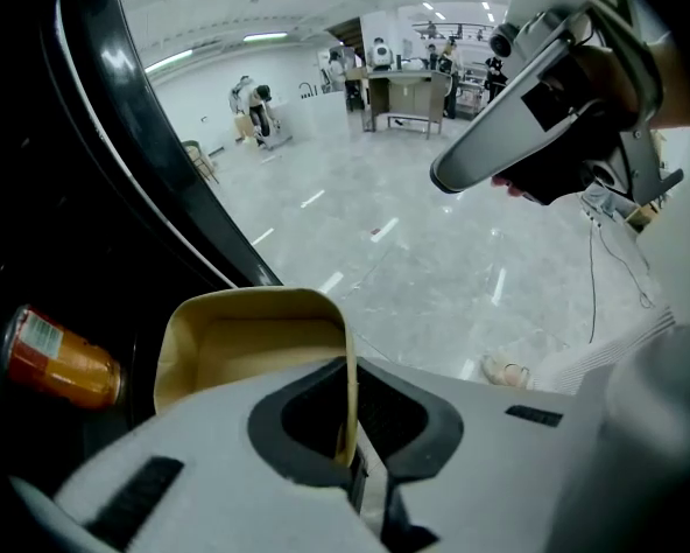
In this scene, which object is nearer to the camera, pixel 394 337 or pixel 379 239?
pixel 394 337

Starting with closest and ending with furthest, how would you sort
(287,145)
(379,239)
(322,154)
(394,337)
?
(394,337) → (379,239) → (322,154) → (287,145)

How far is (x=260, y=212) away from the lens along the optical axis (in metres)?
1.08

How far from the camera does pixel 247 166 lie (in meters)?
1.88

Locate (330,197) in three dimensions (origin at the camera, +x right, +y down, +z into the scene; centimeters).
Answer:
(-9.2, -49.0, 104.0)

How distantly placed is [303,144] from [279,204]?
157.8 cm

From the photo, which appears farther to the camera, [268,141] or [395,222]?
[268,141]

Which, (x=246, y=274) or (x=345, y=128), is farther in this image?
(x=345, y=128)

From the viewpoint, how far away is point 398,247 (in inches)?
28.58

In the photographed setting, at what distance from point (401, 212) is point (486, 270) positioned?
19.19 inches

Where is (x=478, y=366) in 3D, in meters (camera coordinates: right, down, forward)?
(0.402, 0.276, 0.425)

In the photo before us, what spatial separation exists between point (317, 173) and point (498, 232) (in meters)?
1.32

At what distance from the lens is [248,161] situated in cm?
201.5

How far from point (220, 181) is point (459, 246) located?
254.3cm

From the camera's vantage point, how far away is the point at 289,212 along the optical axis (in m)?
1.01

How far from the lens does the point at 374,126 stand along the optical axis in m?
1.86

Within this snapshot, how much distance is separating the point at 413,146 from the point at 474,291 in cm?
166.2

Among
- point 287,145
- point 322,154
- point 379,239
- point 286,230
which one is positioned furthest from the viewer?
point 287,145

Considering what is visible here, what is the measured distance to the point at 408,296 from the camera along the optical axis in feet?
1.95

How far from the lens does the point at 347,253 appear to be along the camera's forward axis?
0.75m

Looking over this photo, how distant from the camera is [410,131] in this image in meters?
1.83

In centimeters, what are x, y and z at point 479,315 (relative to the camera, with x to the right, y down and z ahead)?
(45.8, 13.5, 50.9)

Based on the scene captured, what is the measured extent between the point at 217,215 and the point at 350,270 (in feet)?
1.82
